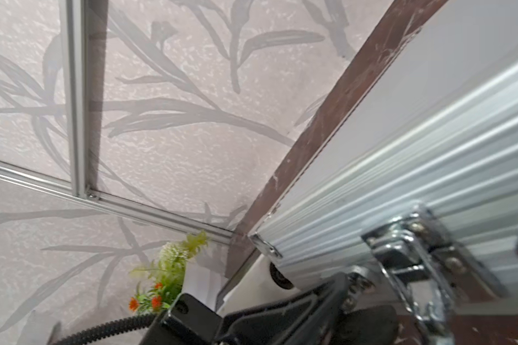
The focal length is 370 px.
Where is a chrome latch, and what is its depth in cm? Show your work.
Position in the image: (436, 275)
Endpoints: (400, 296), (472, 256)
Apparent size = √((472 - 400)² + (296 - 256)²) = 82 px
Physical size ≈ 2.5 cm
Depth = focal length · physical size / apparent size = 370 · 2.5 / 82 = 11.3 cm
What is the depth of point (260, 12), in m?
0.53
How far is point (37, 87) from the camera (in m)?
0.69
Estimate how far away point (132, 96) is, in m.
0.68
